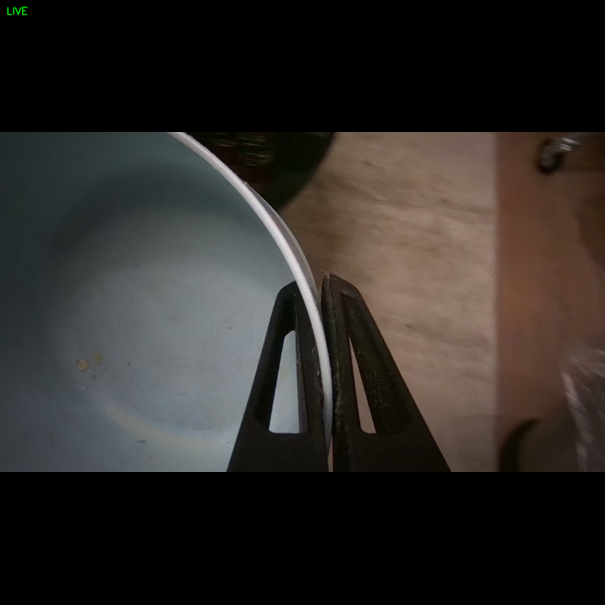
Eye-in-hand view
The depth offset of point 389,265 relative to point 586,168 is -13.9 in.
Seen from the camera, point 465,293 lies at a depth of 43.3 in.
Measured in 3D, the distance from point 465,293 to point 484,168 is 21.9 in.
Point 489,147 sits 59.9 in from the camera.
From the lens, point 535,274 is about 46.4 in away.
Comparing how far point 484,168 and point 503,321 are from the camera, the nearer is point 503,321.
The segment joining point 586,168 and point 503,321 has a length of 31.0 in.
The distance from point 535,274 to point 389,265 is 15.0 in.
